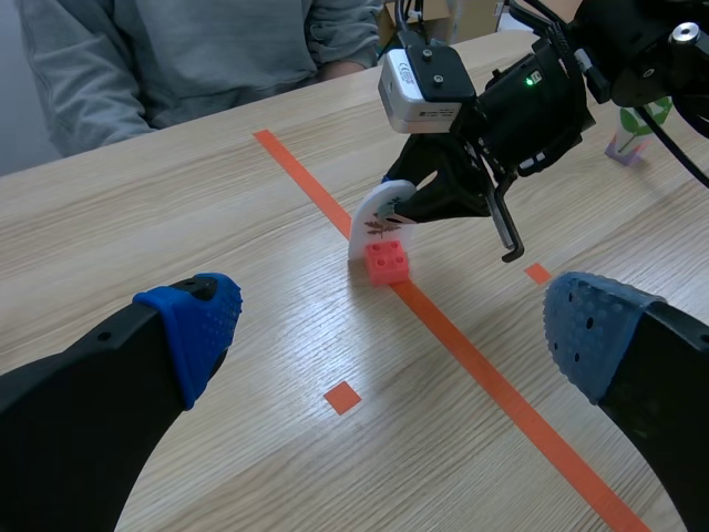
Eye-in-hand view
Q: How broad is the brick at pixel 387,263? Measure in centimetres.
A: I'd estimate 3.7 cm.
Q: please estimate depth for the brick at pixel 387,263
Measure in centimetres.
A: Close to 37.7 cm.
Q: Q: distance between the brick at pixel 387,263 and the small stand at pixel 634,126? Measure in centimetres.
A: They're about 34.0 cm apart.
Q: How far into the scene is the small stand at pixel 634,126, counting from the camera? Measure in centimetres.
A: About 48.2 cm.
